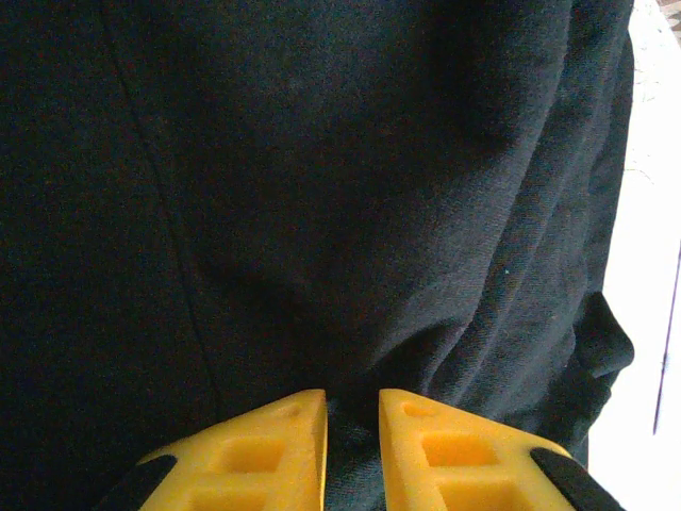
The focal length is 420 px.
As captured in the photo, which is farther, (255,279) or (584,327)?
(584,327)

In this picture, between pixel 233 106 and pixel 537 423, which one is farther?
pixel 537 423

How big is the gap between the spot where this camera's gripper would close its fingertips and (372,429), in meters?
0.011

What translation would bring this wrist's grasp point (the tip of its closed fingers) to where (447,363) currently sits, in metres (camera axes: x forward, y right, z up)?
(0.031, 0.029, 0.002)

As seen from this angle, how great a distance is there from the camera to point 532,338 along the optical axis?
0.560ft

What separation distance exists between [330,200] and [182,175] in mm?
32

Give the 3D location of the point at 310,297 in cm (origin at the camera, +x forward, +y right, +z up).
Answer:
(8.9, -0.7, -0.9)

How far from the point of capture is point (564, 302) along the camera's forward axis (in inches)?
7.35

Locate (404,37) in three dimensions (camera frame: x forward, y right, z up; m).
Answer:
(0.099, 0.015, 0.053)

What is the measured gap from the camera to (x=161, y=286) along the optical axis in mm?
71

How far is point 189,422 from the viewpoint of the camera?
77 mm

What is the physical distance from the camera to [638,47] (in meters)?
0.212

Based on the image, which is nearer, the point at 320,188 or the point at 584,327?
the point at 320,188

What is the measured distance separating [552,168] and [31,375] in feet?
0.528

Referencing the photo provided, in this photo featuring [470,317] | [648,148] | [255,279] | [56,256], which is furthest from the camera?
[648,148]

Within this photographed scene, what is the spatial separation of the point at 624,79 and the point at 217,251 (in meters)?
0.216

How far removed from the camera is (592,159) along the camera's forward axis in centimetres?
19.1

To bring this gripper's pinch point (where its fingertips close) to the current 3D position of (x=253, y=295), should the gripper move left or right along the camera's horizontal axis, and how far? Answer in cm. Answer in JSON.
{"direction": "left", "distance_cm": 2.0}

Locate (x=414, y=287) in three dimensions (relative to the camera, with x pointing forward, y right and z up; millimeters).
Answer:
(99, 17, -8)

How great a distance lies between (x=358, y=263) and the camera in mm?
93

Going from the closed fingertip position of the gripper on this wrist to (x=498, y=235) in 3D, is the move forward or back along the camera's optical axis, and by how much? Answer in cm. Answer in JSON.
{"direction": "forward", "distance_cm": 2.1}

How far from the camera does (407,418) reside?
75mm

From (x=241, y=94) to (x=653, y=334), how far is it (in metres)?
0.368

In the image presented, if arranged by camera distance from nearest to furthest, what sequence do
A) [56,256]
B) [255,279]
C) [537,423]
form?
[56,256]
[255,279]
[537,423]

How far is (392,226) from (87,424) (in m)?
0.069

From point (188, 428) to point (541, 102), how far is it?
0.374 feet

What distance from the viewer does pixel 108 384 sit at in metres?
0.067
